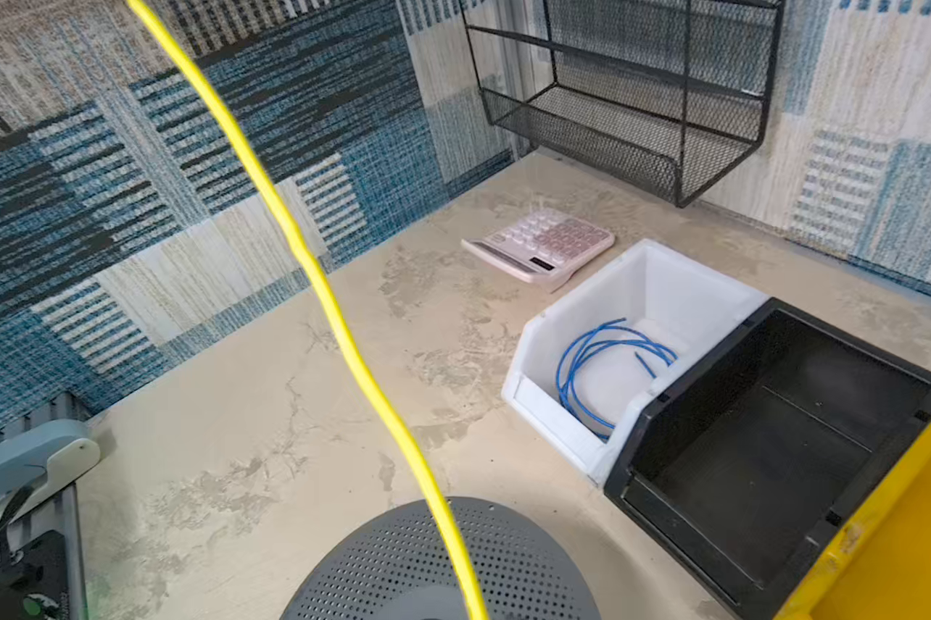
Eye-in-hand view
| range to the black bin at 778,432 | 38.2 cm |
| farther from lens, the calculator at 541,248 or the white bin at 652,287 | the calculator |
| the black bin at 778,432 length estimate | 18.5 cm |
